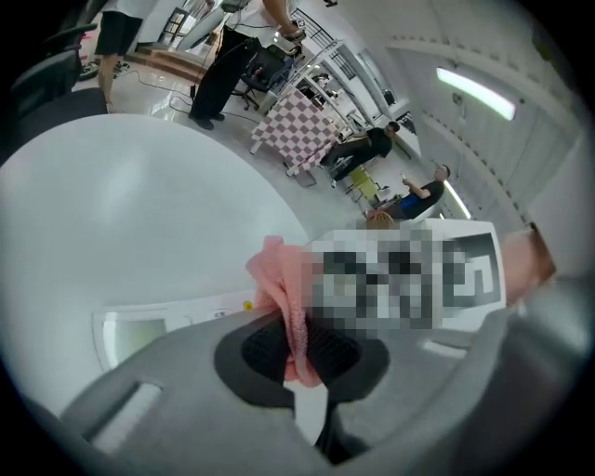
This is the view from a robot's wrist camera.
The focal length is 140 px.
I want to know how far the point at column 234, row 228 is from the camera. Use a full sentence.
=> Relative to the camera, the point at column 234, row 228 sits at a depth of 16 cm.
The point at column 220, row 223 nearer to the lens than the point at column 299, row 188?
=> Yes.
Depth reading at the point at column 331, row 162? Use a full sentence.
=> The camera is separated from the point at column 331, row 162 by 158 cm.
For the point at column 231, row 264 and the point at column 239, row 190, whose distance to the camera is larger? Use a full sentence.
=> Between the point at column 231, row 264 and the point at column 239, row 190, the one lying at greater depth is the point at column 239, row 190.
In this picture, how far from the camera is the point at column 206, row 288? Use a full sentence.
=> The distance from the camera to the point at column 206, row 288 is 11 cm.
